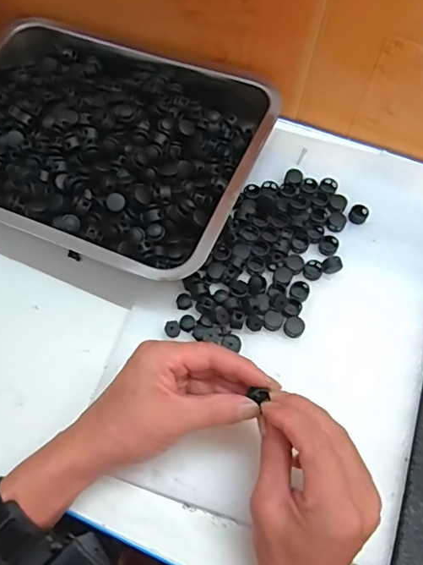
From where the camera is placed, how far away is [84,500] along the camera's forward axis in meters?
0.36

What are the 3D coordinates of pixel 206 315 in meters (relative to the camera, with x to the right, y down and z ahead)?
(-0.005, 0.029, 0.424)

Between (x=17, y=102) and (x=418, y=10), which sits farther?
(x=17, y=102)

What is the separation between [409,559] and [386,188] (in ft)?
1.07

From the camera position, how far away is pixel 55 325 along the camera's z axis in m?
0.44

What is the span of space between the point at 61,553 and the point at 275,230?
0.32 metres

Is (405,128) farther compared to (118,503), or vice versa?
(405,128)

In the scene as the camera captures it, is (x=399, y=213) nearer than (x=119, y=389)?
No

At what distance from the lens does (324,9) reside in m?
0.45

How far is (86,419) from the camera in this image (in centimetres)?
33.9

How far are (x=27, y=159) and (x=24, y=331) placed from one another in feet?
0.53

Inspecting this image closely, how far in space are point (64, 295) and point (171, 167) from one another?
0.15 metres

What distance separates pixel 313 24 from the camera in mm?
467

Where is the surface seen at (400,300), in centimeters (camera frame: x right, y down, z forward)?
(16.6, 1.7, 45.0)

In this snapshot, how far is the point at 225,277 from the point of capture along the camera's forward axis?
445 mm

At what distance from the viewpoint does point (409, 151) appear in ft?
1.75

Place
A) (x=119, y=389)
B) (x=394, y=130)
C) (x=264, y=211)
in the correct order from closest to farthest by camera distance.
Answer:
(x=119, y=389) → (x=264, y=211) → (x=394, y=130)

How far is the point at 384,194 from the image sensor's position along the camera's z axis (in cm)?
49.5

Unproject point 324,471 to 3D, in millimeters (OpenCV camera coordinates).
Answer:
(65, 110, 283)

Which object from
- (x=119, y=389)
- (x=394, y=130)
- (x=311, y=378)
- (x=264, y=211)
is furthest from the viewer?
(x=394, y=130)

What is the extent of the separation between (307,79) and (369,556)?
430 mm

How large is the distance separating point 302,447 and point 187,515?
0.13 meters

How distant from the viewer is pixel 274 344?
0.42 metres
